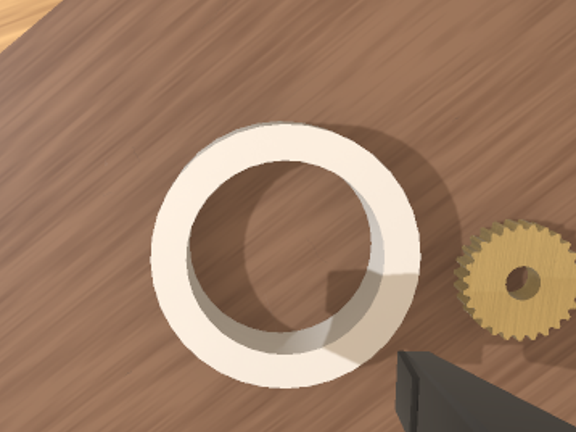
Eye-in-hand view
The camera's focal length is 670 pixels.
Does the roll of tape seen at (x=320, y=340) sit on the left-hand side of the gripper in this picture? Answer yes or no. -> No
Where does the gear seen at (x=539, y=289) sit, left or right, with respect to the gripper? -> Right
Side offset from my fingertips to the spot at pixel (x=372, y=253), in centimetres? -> Right by 6.7 centimetres
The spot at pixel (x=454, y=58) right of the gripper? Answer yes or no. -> Yes
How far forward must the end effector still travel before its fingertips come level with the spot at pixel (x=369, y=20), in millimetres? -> About 117 millimetres
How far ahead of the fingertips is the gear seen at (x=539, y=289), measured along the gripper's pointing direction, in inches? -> About 4.0 inches
